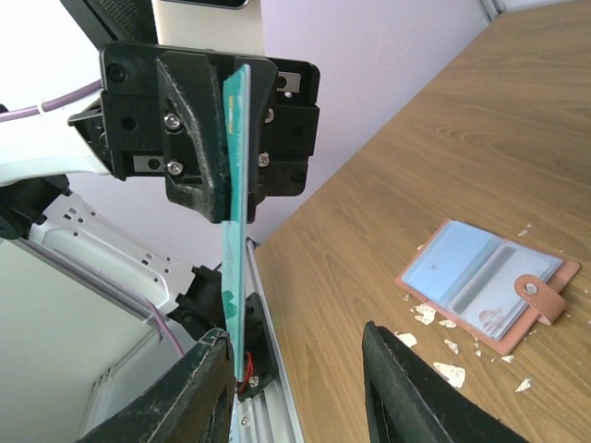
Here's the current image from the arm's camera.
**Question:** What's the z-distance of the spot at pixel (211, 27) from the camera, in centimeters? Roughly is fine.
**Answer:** Around 16 centimeters.

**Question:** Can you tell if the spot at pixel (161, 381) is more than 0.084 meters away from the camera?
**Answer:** no

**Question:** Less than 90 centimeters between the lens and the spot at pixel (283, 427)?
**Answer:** yes

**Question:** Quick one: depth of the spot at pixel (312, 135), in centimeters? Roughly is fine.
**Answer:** The camera is 19 centimeters from the spot at pixel (312, 135).

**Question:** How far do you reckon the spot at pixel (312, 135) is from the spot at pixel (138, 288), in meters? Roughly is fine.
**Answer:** Straight line: 0.38 meters.

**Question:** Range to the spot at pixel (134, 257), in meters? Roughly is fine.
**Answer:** Somewhere near 0.46 meters.

